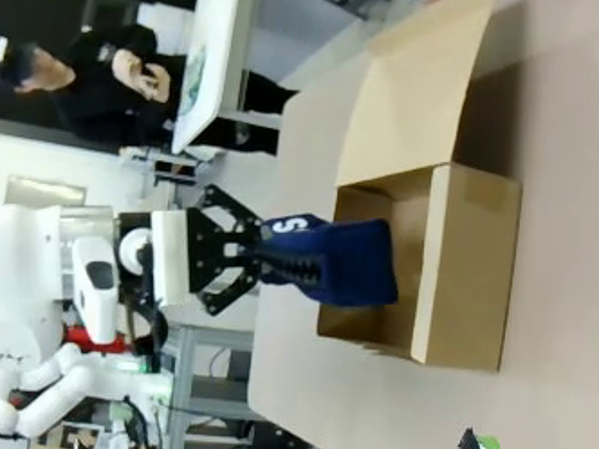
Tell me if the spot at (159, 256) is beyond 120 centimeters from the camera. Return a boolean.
False

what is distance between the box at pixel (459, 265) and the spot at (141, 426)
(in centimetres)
230.6 centimeters

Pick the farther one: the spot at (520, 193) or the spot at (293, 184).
The spot at (293, 184)

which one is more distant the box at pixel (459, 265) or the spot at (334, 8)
The spot at (334, 8)

